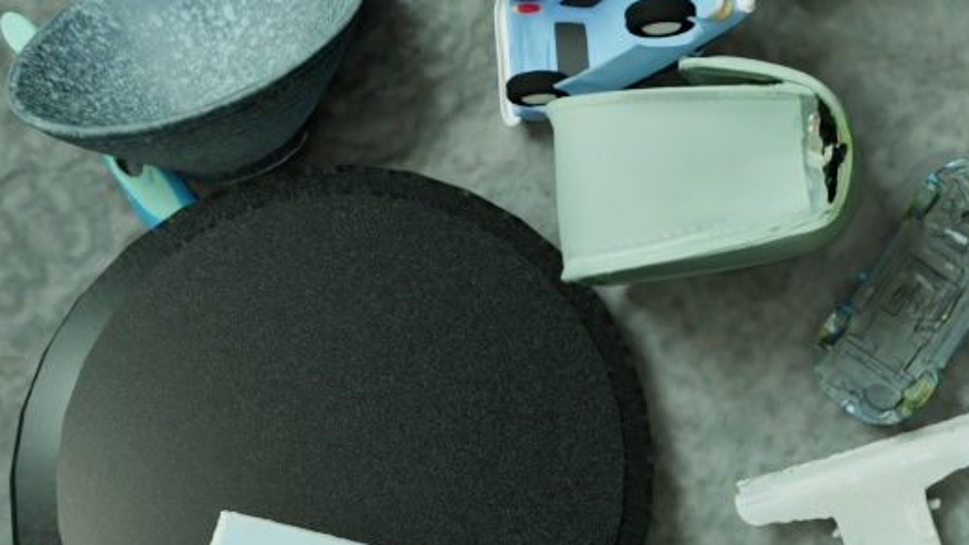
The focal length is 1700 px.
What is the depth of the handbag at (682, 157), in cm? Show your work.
Opposite edges: (554, 169), (861, 169)
Real span ≈ 10.8 cm
Span in the image = 861 − 554 = 307 px
Distance = focal length × real span / span in the image = 1700 × 10.8 / 307 = 59.8 cm
